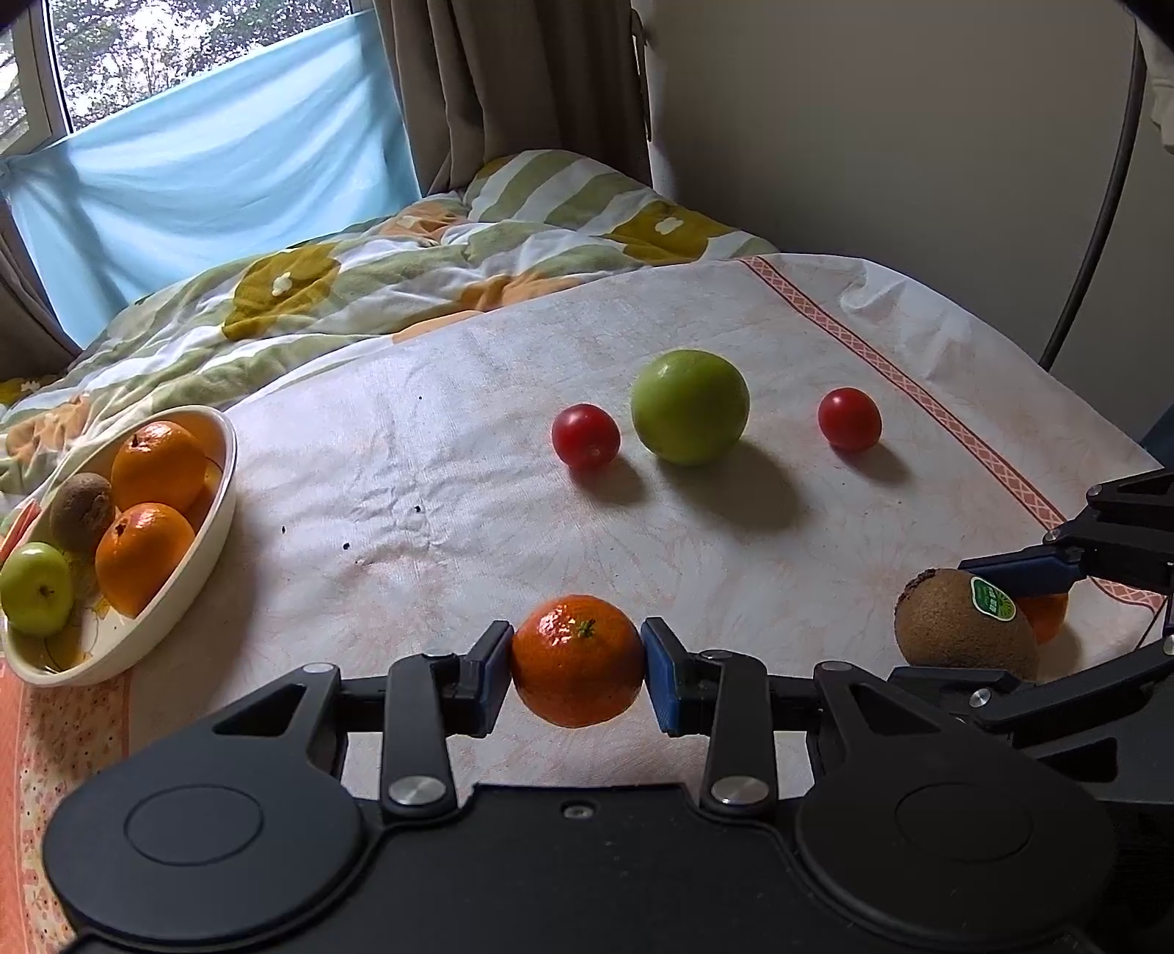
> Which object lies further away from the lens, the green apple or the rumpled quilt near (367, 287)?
the rumpled quilt
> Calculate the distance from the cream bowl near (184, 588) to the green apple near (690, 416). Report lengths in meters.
approx. 0.234 m
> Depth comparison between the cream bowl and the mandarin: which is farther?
the cream bowl
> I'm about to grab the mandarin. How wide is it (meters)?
approx. 0.032 m
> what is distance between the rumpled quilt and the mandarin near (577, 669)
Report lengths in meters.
approx. 0.842 m
